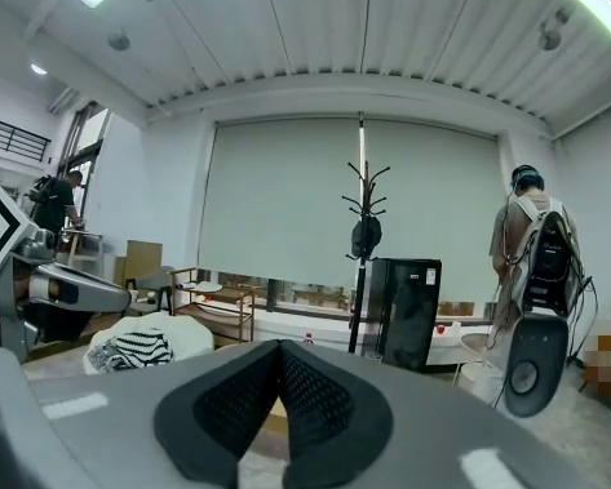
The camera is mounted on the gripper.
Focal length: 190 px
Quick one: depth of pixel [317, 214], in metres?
1.787
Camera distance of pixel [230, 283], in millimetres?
1967
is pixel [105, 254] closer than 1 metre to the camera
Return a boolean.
false
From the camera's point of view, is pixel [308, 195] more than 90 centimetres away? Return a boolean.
true
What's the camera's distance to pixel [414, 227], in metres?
1.679
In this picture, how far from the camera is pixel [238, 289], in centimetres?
146.1
